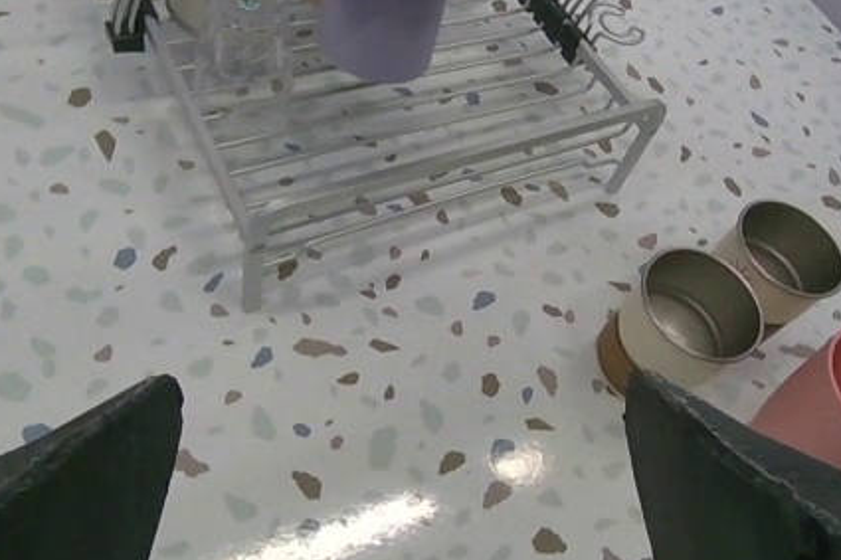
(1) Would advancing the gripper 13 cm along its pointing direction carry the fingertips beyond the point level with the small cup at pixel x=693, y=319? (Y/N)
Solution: N
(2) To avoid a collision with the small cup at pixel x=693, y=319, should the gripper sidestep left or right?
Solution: left
